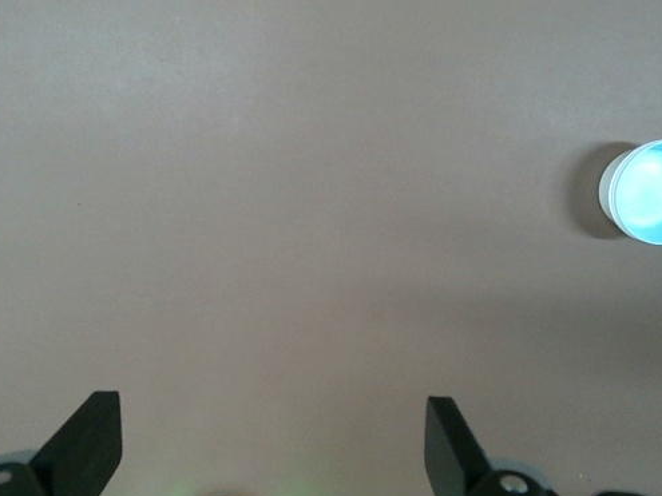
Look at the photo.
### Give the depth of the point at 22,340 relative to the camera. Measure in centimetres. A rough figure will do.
about 67 cm

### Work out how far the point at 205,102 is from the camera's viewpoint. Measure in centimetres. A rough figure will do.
about 61 cm

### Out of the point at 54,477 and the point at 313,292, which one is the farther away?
the point at 313,292

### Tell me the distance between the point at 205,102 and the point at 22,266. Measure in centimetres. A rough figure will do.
about 32 cm

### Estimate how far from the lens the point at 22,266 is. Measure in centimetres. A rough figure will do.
about 65 cm

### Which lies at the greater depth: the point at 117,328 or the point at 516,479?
the point at 117,328

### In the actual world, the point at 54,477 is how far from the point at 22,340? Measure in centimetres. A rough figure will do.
about 66 cm

